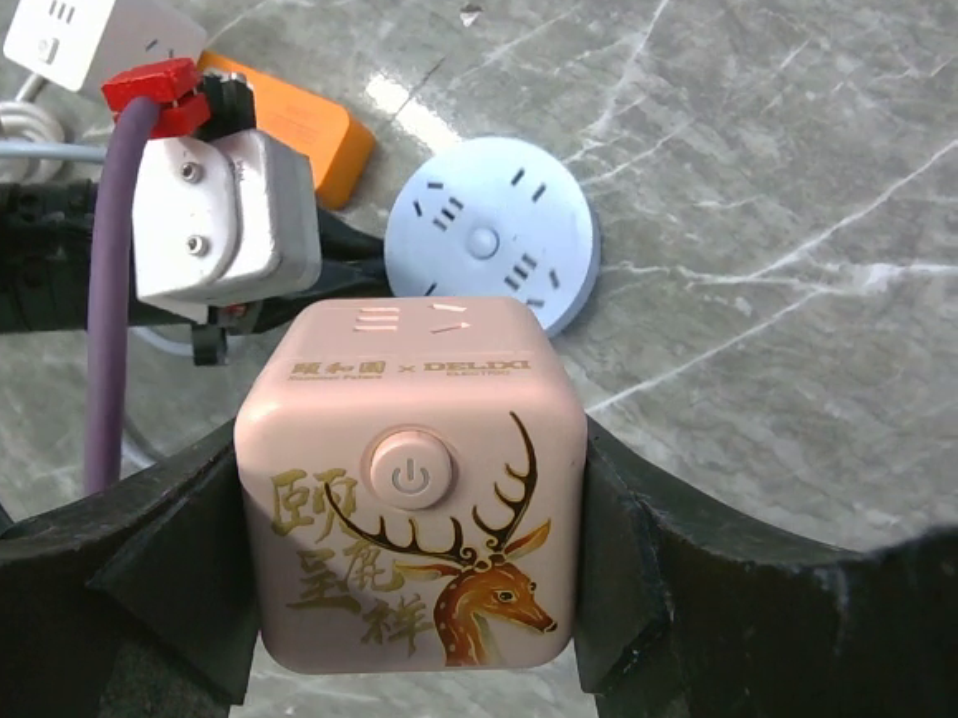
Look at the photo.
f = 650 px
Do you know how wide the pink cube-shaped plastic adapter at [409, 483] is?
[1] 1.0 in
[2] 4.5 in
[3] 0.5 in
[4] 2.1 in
[4]
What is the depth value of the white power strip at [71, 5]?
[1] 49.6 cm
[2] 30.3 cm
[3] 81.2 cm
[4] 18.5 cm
[2]
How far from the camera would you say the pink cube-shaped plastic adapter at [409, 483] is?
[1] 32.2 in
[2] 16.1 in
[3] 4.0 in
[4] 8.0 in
[3]
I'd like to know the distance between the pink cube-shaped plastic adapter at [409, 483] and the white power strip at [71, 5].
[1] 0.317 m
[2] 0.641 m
[1]
